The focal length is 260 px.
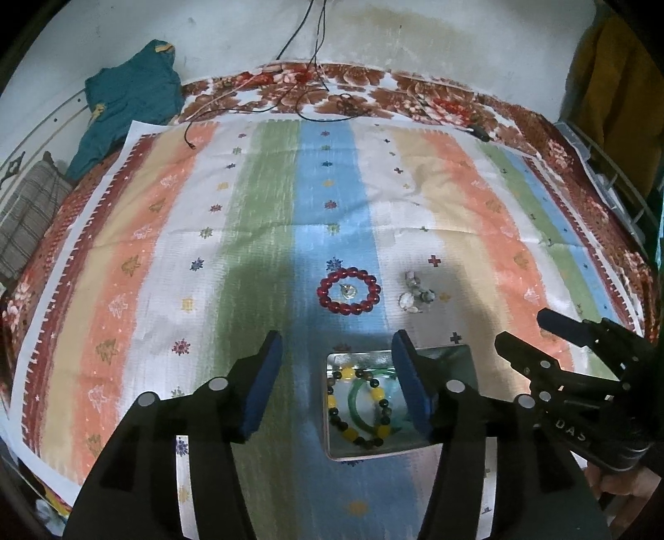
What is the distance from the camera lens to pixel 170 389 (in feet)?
0.715

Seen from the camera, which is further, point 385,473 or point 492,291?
point 492,291

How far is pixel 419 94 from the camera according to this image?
26.69 inches

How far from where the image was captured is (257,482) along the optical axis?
0.582 feet

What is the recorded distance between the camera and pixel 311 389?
244 millimetres

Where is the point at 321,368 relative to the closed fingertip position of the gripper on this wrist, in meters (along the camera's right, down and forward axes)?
(-0.016, 0.065, 0.127)

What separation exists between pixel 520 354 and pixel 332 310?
0.693ft

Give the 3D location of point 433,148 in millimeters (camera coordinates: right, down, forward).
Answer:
(236, -308, 539)

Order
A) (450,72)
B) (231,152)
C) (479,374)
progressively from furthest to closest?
(450,72) → (231,152) → (479,374)

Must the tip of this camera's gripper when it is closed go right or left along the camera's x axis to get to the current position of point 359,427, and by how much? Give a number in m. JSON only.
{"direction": "right", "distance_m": 0.024}

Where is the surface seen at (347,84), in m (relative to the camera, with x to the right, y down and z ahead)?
(0.037, -0.631, 0.683)

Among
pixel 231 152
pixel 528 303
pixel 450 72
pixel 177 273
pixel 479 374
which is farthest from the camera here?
pixel 450 72

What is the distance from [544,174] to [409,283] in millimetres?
776

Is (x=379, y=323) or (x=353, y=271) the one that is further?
(x=353, y=271)

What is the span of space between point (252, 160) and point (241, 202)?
0.419 feet

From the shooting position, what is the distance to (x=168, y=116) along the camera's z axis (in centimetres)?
54.3

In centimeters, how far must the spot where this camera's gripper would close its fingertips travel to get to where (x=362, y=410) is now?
15.0

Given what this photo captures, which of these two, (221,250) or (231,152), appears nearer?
(221,250)

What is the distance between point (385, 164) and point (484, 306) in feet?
1.080

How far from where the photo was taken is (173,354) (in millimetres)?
240

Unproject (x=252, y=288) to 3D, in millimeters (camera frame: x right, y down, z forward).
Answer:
(-102, 18, 301)

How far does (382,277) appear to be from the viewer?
1.075 feet

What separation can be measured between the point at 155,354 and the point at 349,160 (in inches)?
18.21

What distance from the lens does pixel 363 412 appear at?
23.4 centimetres

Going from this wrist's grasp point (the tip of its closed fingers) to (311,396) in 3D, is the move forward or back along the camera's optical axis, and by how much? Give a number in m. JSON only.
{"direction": "forward", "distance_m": 0.108}

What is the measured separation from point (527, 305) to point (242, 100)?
87.1 centimetres

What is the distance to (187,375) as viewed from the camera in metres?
0.230
